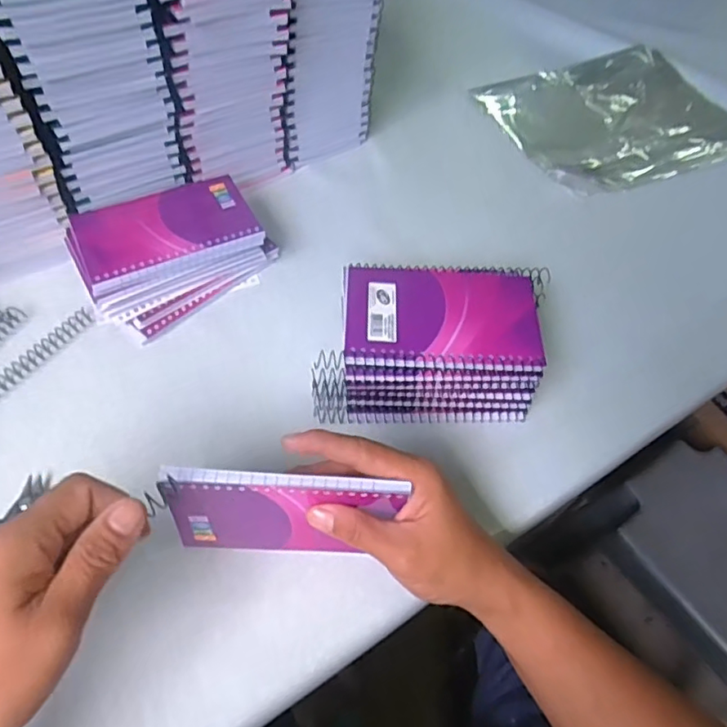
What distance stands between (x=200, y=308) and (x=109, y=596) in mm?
220

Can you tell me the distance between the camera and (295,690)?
0.313m

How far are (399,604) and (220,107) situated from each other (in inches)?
15.65

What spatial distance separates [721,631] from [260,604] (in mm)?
673

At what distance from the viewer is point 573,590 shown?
3.665 ft

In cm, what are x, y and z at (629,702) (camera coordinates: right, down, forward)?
(13.5, 17.2, 28.5)

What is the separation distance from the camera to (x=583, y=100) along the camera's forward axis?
647 millimetres

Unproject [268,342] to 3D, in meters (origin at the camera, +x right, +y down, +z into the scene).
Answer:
(-0.074, -0.016, 0.437)

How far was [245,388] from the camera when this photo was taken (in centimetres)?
41.2

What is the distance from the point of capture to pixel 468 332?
1.222 feet

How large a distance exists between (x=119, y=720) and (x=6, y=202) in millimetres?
345

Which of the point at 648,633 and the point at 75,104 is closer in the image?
the point at 75,104

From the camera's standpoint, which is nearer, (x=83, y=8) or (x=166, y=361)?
(x=83, y=8)

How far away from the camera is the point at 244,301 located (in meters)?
0.460

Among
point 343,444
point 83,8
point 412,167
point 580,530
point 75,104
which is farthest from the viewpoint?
point 580,530

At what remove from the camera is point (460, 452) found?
39.4 centimetres

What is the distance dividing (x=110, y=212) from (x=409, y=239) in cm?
25.6

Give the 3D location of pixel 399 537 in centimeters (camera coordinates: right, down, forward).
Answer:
(1.9, 9.1, 29.4)

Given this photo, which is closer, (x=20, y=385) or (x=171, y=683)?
(x=171, y=683)

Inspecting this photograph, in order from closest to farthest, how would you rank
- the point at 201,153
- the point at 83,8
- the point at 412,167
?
the point at 83,8 < the point at 201,153 < the point at 412,167

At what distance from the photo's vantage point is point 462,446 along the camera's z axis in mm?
396

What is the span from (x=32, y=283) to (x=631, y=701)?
48.9 cm

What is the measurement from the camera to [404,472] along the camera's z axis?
300mm
